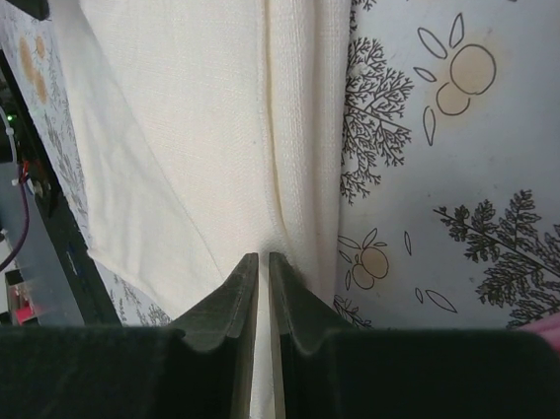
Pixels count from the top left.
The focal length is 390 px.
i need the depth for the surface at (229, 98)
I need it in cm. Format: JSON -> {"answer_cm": 14.8}
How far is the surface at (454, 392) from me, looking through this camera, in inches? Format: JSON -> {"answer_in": 1.2}
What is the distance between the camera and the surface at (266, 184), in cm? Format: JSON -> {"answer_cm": 14.2}
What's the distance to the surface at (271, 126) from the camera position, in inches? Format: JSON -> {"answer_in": 5.2}
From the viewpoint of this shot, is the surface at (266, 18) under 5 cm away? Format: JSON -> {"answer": false}
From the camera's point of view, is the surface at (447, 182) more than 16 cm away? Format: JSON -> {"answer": false}
